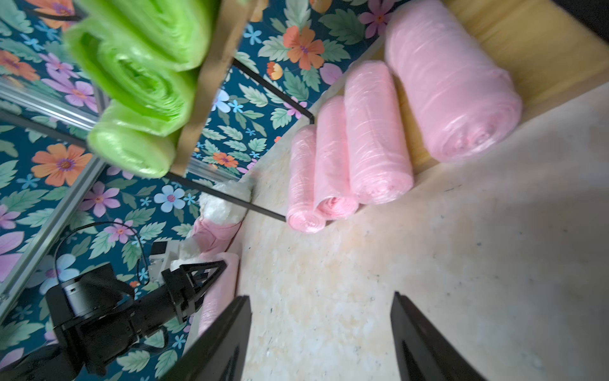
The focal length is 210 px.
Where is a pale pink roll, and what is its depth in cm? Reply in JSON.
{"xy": [379, 160], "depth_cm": 15.9}
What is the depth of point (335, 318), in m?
0.206
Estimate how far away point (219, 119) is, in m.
0.589
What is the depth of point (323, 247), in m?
0.258
